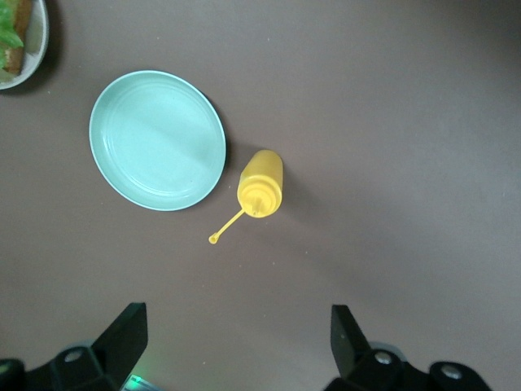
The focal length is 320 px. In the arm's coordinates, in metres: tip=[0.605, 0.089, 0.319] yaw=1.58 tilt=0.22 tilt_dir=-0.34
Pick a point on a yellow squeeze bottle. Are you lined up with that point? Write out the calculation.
Yellow squeeze bottle: pixel (259, 191)
Spot straight below the gripper: (262, 202)
Error right in the picture ≈ -0.004 m
Error up in the picture ≈ 0.012 m
Picture right, in the arm's axes = (cos(yaw), sin(yaw)) = (cos(1.58), sin(1.58)) = (-0.009, 1.000)
Picture up, in the arm's axes = (-sin(yaw), cos(yaw)) = (-1.000, -0.009)
Move = error right * picture right + error up * picture up = -0.004 * (-0.009, 1.000) + 0.012 * (-1.000, -0.009) = (-0.012, -0.004) m
Goal = tip + move = (0.605, 0.089) + (-0.012, -0.004) = (0.593, 0.085) m
Distance to move = sqrt((-0.012)^2 + (-0.004)^2) = 0.013 m
Lined up (within 0.02 m)? 0.013 < 0.02, so yes
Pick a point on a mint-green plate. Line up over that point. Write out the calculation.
Mint-green plate: pixel (156, 133)
Spot straight below the gripper: (262, 202)
Error right in the picture ≈ -0.165 m
Error up in the picture ≈ 0.051 m
Picture right, in the arm's axes = (cos(yaw), sin(yaw)) = (cos(1.58), sin(1.58)) = (-0.009, 1.000)
Picture up, in the arm's axes = (-sin(yaw), cos(yaw)) = (-1.000, -0.009)
Move = error right * picture right + error up * picture up = -0.165 * (-0.009, 1.000) + 0.051 * (-1.000, -0.009) = (-0.050, -0.165) m
Goal = tip + move = (0.605, 0.089) + (-0.050, -0.165) = (0.555, -0.076) m
Distance to move = sqrt((-0.050)^2 + (-0.165)^2) = 0.172 m
Lined up already (within 0.02 m)? 0.172 >= 0.02, so no
